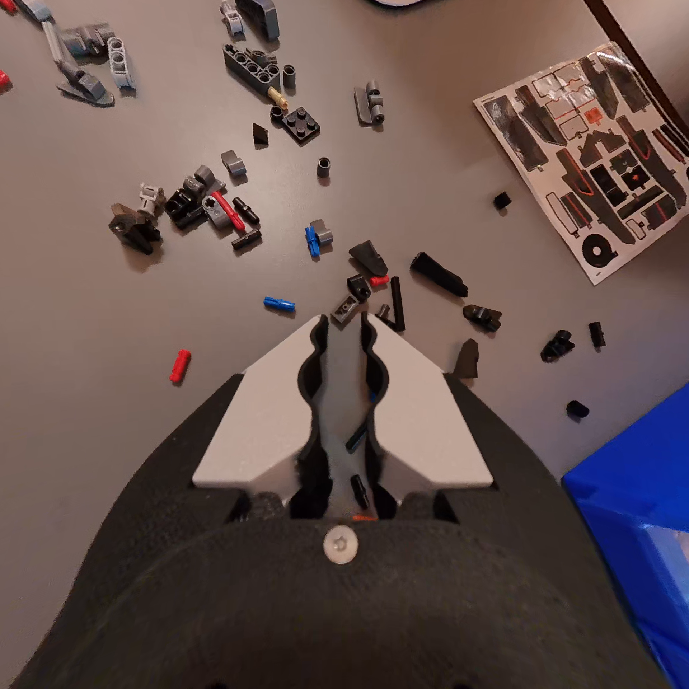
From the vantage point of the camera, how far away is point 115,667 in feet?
0.123

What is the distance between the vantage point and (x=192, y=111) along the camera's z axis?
160 mm

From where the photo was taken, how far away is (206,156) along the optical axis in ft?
0.517

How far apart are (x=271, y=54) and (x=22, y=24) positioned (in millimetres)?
124

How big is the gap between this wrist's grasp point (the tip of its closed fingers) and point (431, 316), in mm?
54

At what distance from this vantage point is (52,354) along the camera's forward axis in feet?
0.428

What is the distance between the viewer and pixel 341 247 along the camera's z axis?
16.5 cm

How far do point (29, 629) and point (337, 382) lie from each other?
0.517 ft

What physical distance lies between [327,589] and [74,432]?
0.144m

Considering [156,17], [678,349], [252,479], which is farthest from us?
[678,349]

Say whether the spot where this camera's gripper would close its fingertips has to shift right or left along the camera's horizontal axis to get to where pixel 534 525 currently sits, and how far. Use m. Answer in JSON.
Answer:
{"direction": "right", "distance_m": 0.036}

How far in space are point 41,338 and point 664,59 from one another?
0.484m

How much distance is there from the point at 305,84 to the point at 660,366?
0.968ft

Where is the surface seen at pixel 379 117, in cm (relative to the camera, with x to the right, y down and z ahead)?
(2.1, -14.1, 17.9)

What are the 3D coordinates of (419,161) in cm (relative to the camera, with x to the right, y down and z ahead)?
(4.8, -11.6, 18.4)

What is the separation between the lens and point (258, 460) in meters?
0.067

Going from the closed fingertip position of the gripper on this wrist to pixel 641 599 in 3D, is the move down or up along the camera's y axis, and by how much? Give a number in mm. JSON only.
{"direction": "down", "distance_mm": 130}

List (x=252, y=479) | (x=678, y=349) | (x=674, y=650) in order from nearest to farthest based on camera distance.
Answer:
(x=252, y=479)
(x=674, y=650)
(x=678, y=349)

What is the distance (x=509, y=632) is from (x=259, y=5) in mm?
268

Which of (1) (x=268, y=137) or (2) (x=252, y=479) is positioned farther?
(1) (x=268, y=137)

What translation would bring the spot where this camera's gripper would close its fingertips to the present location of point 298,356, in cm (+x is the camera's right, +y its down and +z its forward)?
(-1.7, 1.9, -5.1)

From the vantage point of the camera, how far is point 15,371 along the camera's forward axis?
12.7 centimetres

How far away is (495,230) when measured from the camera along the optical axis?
0.187 metres

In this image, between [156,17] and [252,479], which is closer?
[252,479]

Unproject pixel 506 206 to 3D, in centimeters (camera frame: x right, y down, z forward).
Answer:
(10.5, -8.9, 18.7)

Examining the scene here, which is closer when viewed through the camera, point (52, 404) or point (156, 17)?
point (52, 404)

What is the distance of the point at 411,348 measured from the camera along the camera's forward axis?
10.6 cm
